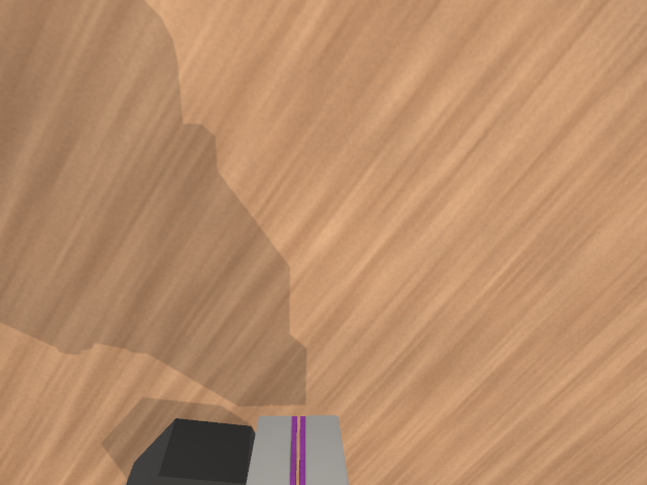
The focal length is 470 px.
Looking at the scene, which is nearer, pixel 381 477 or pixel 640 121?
pixel 640 121

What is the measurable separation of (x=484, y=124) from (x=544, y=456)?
9.4 cm

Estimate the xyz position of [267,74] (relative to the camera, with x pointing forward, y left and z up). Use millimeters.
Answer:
(86, 10, 31)

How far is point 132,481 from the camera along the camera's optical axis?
4.41 inches

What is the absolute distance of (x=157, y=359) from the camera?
10.9 cm

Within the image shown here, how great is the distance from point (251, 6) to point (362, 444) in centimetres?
10.5

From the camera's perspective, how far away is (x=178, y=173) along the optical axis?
3.63 inches

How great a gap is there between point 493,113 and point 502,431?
83 millimetres

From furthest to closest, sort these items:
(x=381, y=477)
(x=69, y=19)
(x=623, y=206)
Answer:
(x=381, y=477) → (x=623, y=206) → (x=69, y=19)

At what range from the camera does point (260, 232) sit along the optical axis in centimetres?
9.8

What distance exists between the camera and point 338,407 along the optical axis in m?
0.118

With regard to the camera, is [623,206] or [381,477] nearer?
[623,206]

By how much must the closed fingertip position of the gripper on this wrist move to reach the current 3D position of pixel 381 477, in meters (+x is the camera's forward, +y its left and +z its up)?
(0.027, -0.021, -0.020)

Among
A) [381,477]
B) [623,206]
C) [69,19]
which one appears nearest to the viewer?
[69,19]

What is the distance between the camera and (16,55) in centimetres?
8.2

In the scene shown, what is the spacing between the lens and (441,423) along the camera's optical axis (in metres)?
0.122

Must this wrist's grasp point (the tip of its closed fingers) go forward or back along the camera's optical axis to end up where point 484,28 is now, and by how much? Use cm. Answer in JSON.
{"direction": "back", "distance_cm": 1.7}

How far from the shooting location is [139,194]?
0.094 meters

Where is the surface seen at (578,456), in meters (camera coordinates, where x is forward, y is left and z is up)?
(0.130, -0.070, -0.059)

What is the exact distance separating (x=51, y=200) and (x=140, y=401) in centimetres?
5.2

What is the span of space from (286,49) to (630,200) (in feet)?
0.255

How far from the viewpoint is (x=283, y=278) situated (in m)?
0.103

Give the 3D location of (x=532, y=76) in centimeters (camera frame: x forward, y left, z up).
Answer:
(8.9, -3.9, 3.1)

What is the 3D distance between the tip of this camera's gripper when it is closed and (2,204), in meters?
0.077

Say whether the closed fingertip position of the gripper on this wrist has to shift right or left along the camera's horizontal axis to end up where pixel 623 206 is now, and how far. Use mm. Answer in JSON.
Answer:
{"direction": "right", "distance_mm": 69}

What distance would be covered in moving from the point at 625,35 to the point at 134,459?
0.143 m

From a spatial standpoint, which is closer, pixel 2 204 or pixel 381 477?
pixel 2 204
